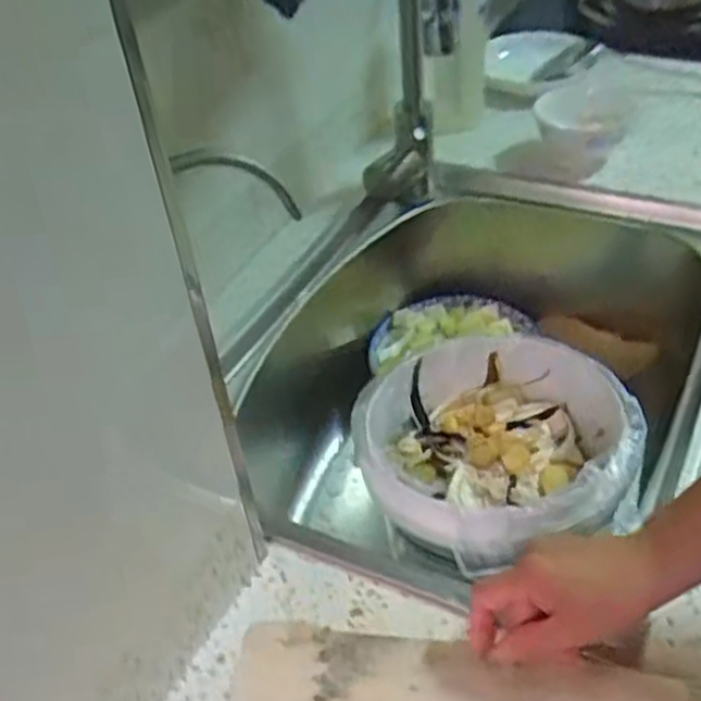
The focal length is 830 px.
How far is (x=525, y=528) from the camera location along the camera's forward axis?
23.35 inches

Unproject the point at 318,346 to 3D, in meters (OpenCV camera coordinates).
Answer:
(-0.034, -0.004, 0.903)

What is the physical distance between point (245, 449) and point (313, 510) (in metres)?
0.097

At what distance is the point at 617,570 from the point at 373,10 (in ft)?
2.325

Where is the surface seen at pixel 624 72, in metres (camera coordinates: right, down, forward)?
(0.337, -0.340, 1.048)

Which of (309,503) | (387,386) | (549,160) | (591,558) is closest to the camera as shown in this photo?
(591,558)

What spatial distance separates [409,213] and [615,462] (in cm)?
42.6

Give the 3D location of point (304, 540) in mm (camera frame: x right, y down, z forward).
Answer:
(-33, 138, 594)

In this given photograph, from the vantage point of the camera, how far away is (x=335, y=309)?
35.92 inches

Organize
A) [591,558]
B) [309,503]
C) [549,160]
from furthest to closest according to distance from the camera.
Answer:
[549,160], [309,503], [591,558]

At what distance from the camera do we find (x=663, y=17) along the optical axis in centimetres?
119.0

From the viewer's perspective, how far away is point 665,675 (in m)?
0.482

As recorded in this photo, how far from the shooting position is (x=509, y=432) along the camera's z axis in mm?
703

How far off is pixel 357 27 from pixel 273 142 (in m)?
0.154

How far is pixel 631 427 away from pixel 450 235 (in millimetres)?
410

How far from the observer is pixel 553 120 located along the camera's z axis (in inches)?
37.48

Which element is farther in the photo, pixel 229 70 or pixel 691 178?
pixel 691 178

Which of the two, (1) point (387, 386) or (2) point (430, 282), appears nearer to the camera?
(1) point (387, 386)

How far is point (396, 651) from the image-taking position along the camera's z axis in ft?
1.718

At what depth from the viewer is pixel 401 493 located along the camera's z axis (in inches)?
24.91

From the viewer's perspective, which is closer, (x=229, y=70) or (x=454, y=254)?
(x=229, y=70)

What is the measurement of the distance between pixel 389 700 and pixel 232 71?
514 millimetres

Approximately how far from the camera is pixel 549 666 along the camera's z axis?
19.43 inches
